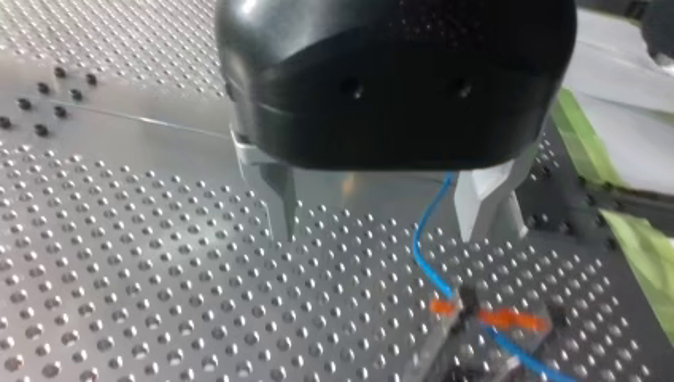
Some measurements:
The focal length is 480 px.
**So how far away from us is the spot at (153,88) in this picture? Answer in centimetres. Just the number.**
48.0

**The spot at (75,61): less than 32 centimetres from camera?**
no

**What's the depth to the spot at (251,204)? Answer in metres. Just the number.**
0.385

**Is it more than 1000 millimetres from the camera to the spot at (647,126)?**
no

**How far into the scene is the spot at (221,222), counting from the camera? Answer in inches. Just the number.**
14.3

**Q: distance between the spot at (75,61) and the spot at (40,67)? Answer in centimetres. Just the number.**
3.3

